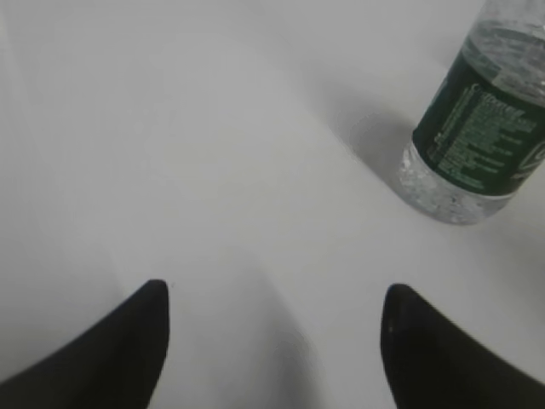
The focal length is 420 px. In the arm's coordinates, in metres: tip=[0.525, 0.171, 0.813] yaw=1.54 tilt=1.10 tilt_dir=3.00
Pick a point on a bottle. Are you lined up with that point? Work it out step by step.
Bottle: pixel (479, 132)
Going straight down, the gripper lands at: (267, 335)
Error right in the image ≈ 0.072 m
Error up in the image ≈ 0.069 m
Image right, in the arm's axes = (cos(yaw), sin(yaw)) = (cos(1.54), sin(1.54)) = (0.031, 1.000)
Image up, in the arm's axes = (-sin(yaw), cos(yaw)) = (-1.000, 0.031)
Move = error right × image right + error up × image up = 0.072 × (0.031, 1.000) + 0.069 × (-1.000, 0.031) = (-0.067, 0.074) m
Goal = tip + move = (0.525, 0.171) + (-0.067, 0.074) = (0.458, 0.245) m
Length of the move = √((-0.067)² + 0.074²) = 0.100 m
Lined up (within 0.02 m)? 0.100 ≥ 0.02, so no
